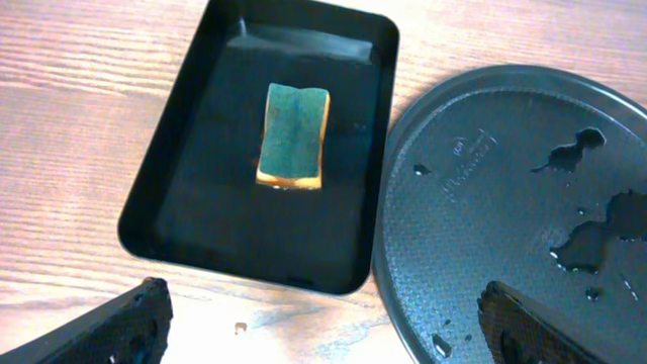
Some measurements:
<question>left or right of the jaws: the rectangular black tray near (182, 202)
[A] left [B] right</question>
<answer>[A]</answer>
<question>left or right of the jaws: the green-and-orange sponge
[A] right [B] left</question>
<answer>[B]</answer>
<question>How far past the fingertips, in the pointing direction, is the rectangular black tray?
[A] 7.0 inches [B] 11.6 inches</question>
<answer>[A]</answer>
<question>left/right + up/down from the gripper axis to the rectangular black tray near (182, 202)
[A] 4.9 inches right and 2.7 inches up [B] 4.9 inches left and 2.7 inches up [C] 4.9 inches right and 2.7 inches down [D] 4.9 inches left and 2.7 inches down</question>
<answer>[D]</answer>
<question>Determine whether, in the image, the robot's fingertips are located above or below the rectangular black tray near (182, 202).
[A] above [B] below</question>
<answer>[B]</answer>
